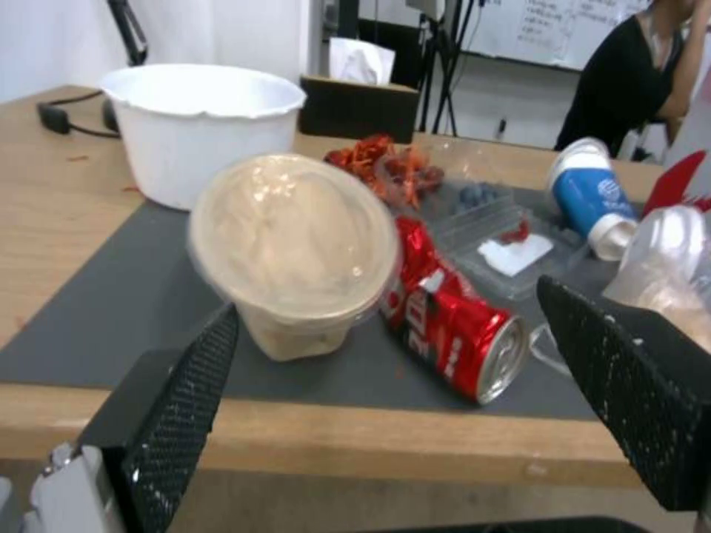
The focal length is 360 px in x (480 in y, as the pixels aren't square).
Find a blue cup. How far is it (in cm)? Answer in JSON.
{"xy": [589, 196], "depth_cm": 45.5}
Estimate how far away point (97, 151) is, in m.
0.50
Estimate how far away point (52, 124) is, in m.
0.54
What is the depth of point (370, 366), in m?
0.26
